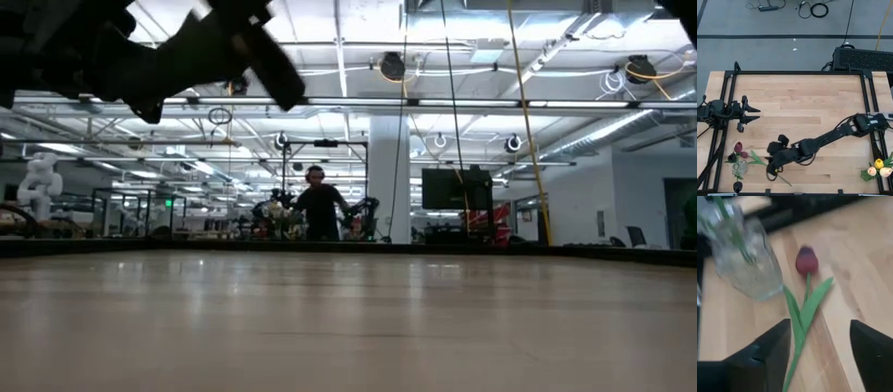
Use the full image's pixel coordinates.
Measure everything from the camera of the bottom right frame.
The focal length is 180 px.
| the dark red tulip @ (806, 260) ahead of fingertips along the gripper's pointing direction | 16.0 centimeters. |
